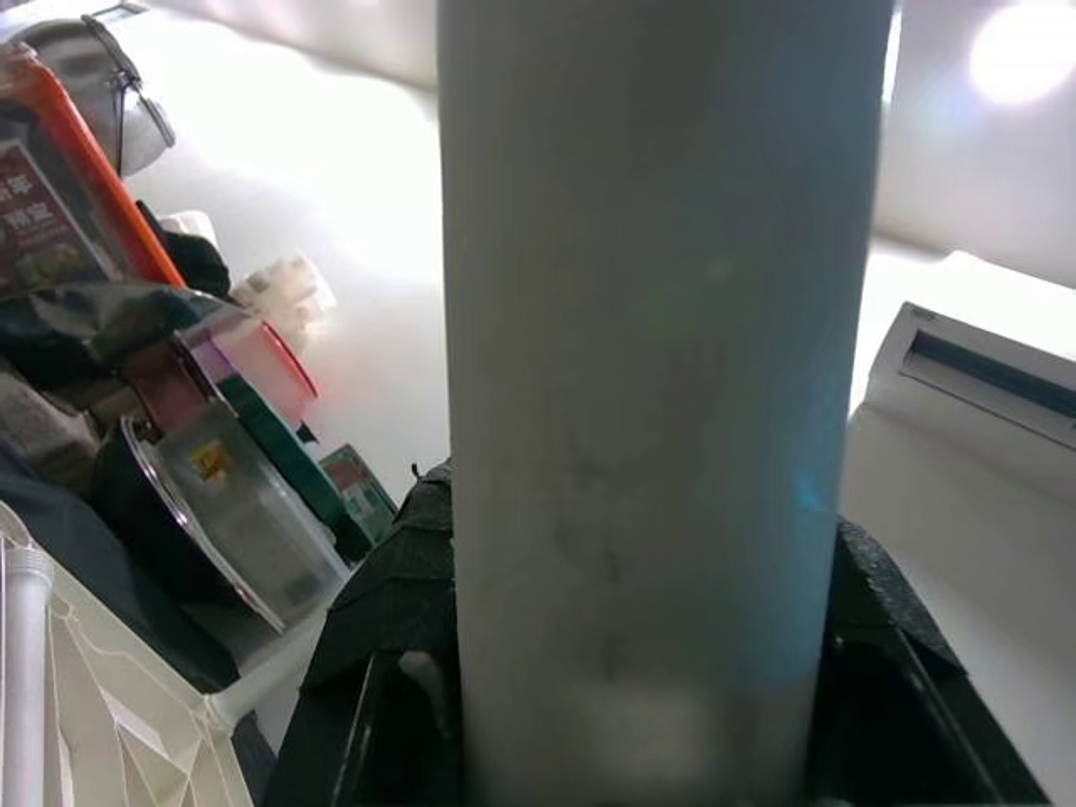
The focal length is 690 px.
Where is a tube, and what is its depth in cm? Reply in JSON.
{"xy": [659, 168], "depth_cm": 5.5}
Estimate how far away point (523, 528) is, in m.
0.06
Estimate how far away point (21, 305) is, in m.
1.00
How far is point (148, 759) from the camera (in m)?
0.56
